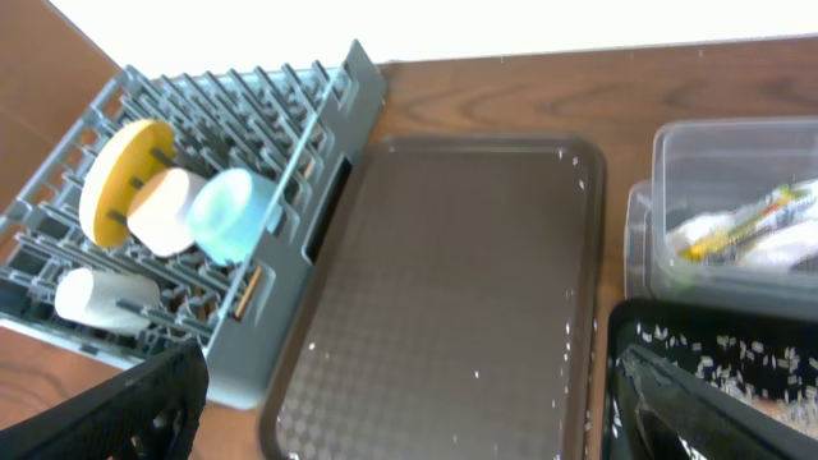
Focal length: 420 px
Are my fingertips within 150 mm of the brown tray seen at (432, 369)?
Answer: No.
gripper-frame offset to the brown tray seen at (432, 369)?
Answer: Right by 25 mm, then down by 218 mm, then forward by 234 mm.
